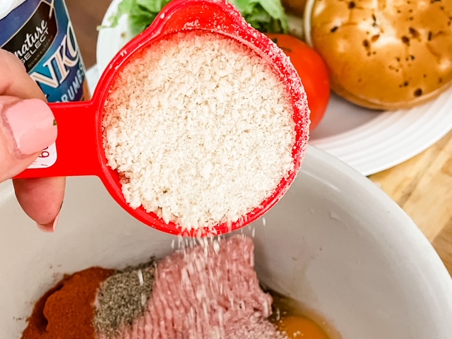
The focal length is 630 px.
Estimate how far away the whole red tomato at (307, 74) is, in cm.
33.2
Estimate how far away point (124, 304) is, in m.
0.33
